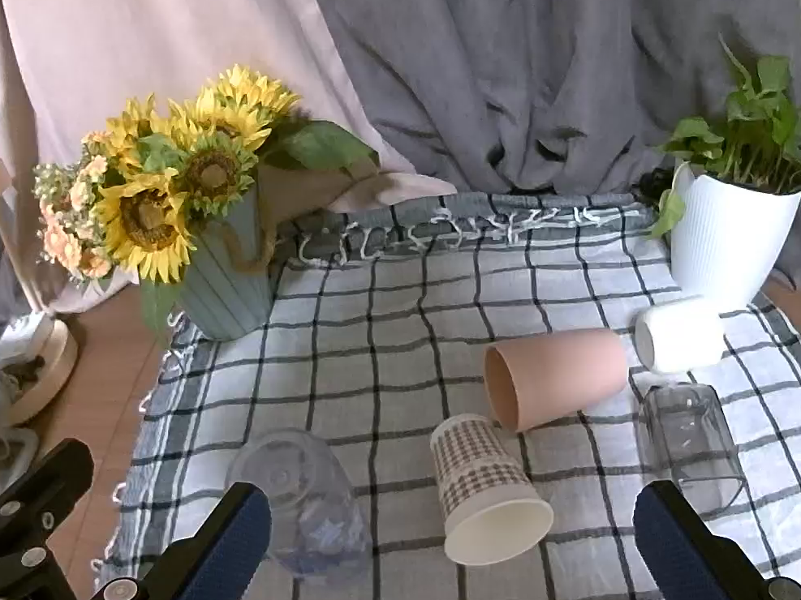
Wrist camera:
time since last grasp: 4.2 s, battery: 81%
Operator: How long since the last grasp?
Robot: It has been 4.2 s since the last grasp.
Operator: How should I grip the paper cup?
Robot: Hold it gently so its thin sides don't get crushed.
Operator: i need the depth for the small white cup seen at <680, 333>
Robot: 401 mm.
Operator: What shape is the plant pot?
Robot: It is round and tapers towards the bottom.
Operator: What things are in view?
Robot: Cups, sunflowers, a potted plant, checked cloth, curtains
